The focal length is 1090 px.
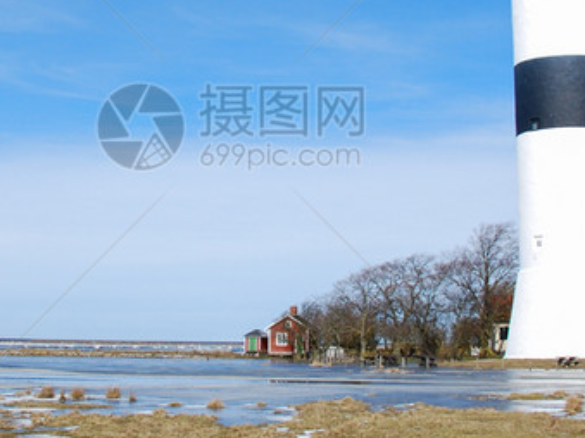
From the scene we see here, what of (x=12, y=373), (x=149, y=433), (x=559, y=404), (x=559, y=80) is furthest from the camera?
(x=12, y=373)

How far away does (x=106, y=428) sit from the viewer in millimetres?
27505

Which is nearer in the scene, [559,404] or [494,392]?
[559,404]

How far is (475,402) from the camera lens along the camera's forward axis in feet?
120

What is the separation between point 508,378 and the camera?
178 feet

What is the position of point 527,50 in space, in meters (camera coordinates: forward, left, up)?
(60.48, -12.97, 9.35)

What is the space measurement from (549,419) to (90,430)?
11241 millimetres

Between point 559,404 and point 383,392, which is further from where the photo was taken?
point 383,392

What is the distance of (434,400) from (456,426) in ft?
39.4

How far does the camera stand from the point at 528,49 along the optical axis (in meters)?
60.3

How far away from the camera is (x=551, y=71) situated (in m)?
59.4

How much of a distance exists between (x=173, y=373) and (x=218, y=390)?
24.7 metres

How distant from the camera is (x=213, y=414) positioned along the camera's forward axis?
32390 millimetres

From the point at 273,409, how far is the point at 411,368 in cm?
4279

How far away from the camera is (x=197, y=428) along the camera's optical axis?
88.0 ft

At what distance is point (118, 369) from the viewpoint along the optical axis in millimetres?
78667

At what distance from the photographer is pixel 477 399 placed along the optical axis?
3858cm

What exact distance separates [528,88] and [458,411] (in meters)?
34.3

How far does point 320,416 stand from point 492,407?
5.80 m

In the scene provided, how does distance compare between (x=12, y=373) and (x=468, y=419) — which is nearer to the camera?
(x=468, y=419)

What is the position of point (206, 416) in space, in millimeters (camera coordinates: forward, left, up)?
(31272, 2470, -5565)

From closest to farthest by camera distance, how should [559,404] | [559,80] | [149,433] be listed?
[149,433], [559,404], [559,80]

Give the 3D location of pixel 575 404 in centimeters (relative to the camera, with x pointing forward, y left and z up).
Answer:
(3187, -798, -520)
